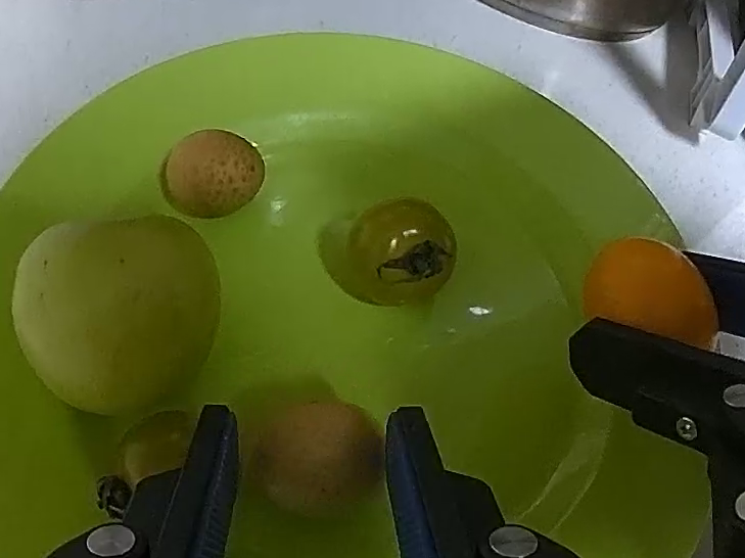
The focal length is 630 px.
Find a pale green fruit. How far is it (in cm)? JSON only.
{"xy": [117, 306], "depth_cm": 12.6}
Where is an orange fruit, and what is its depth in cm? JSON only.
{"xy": [639, 283], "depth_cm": 12.9}
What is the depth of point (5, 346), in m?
0.15
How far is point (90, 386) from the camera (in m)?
0.13
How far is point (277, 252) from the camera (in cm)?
18.5
